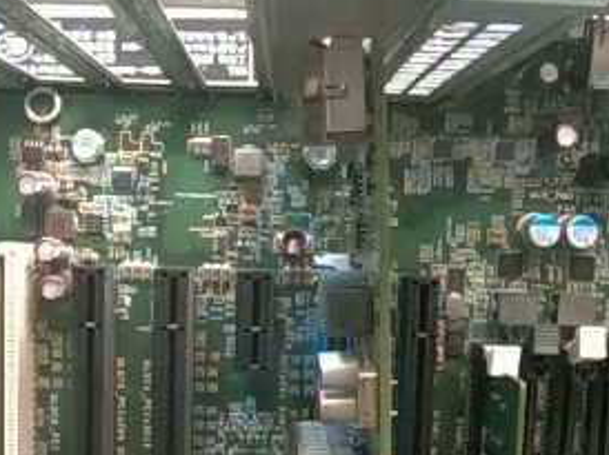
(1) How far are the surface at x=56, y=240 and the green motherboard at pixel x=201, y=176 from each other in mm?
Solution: approx. 39 millimetres
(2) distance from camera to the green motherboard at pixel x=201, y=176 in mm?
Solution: approx. 223 millimetres
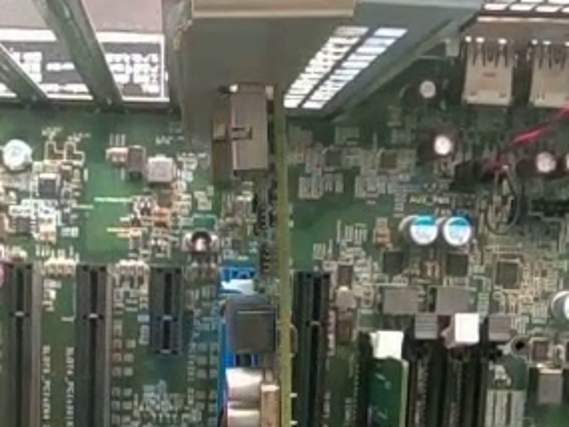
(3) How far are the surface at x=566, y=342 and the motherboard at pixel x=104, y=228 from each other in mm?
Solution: approx. 138 millimetres
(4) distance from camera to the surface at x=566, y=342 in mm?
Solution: approx. 236 millimetres
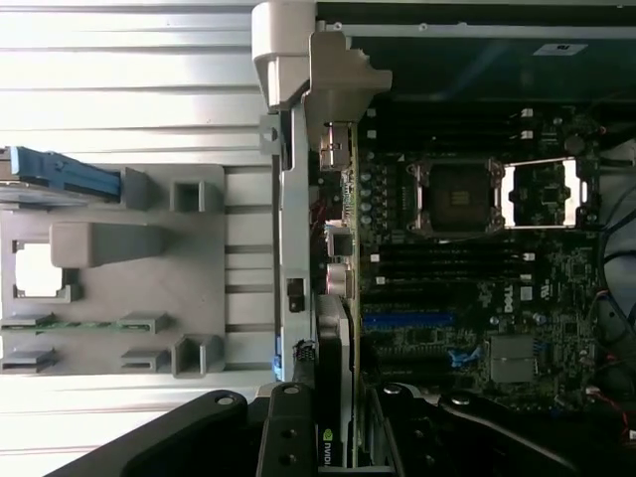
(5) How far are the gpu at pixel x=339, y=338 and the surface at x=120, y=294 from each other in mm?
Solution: approx. 325 millimetres
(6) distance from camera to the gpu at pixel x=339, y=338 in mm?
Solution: approx. 135 millimetres
